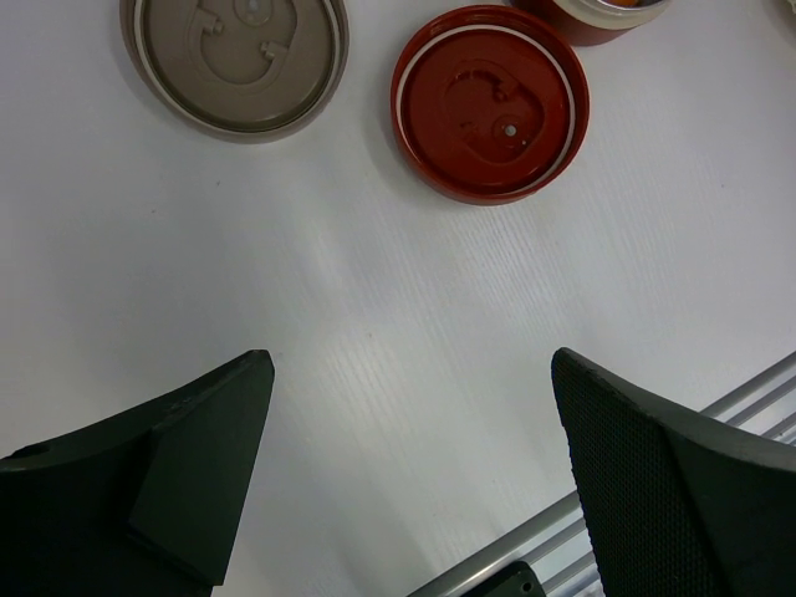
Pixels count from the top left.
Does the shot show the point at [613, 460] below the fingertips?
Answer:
Yes.
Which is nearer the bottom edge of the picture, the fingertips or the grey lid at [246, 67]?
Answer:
The fingertips are nearer the bottom of the picture than the grey lid at [246, 67].
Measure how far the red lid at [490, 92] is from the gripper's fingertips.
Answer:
Looks like 21.1 cm.
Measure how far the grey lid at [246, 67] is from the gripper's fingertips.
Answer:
Looks like 21.0 cm.
